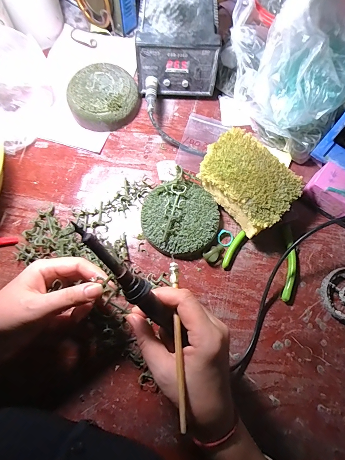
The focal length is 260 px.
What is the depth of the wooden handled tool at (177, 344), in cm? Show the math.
Opposite edges: (172, 254), (184, 434)
True span parallel to the image plane ≈ 16.3 cm
Span in the image = sqrt((184 - 172)^2 + (434 - 254)^2) = 180 px
Distance = focal length * true span / span in the image = 260 * 16.3 / 180 = 23.5 cm
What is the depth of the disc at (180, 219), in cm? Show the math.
Opposite edges: (183, 178), (183, 258)
True span parallel to the image plane ≈ 10.9 cm
Span in the image = 258 - 178 = 80 px
Distance = focal length * true span / span in the image = 260 * 10.9 / 80 = 35.4 cm
